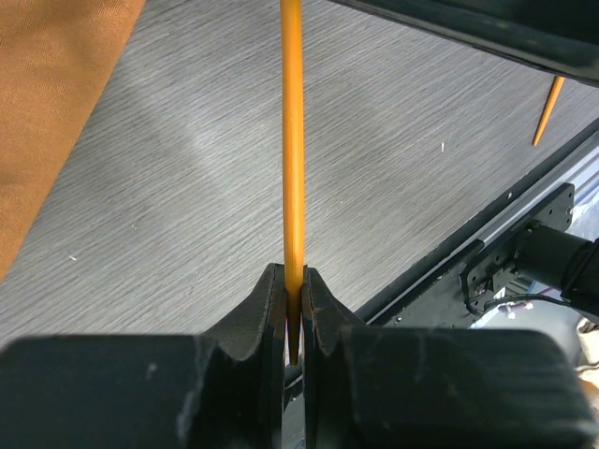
| the orange fork at pixel (x=292, y=141) vs the black base rail at pixel (x=524, y=243) nearer | orange fork |
| farther from viewpoint the surface at (x=352, y=21) vs the surface at (x=562, y=344) | surface at (x=562, y=344) |
| viewer distance to the surface at (x=226, y=55) (centimeters) | 20.0 |
| the orange fork at pixel (x=292, y=141) distance from the black base rail at pixel (x=524, y=243) (centimeters) | 40.4 |
| the surface at (x=398, y=29) to the surface at (x=393, y=269) straight line (centimeters) | 19.7 |
| the surface at (x=255, y=237) vs the surface at (x=126, y=172) closest | surface at (x=126, y=172) |
